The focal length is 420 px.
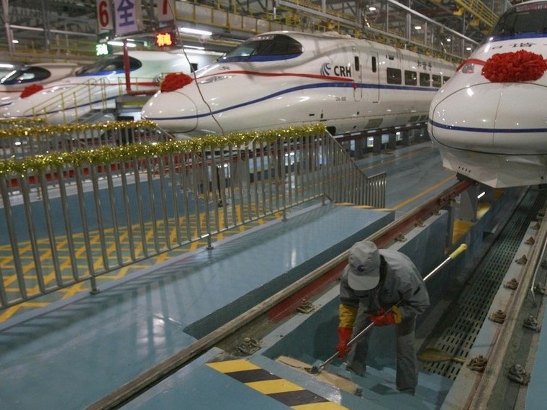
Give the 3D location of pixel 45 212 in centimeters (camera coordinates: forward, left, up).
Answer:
(311, 168, -5)

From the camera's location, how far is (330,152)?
5.79m

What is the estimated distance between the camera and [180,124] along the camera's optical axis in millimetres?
6832

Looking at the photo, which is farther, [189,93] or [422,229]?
[189,93]

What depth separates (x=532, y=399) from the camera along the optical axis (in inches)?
87.8

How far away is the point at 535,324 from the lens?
3.21m

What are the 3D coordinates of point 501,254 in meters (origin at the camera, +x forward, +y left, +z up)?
(7.27, -4.01, -0.87)

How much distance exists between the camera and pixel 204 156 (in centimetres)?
424

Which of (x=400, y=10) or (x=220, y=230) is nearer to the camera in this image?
(x=220, y=230)

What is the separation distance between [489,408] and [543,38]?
5307mm

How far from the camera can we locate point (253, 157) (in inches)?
193

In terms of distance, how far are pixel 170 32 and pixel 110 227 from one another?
4328mm

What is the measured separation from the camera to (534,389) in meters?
2.31

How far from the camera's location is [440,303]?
610 centimetres

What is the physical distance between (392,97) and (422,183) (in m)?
2.58

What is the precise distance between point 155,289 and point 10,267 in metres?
2.26

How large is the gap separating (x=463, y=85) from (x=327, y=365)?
12.4 feet

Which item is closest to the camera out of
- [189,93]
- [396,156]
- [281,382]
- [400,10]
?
[281,382]

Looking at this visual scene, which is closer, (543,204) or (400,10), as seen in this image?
(543,204)

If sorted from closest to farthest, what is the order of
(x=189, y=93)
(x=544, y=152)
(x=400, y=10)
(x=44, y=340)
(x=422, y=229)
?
(x=44, y=340), (x=544, y=152), (x=422, y=229), (x=189, y=93), (x=400, y=10)

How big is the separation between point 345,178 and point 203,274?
3.23 metres

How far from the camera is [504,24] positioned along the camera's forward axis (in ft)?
21.0

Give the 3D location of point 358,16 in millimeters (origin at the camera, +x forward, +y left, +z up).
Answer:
(9185, -1891, 4204)
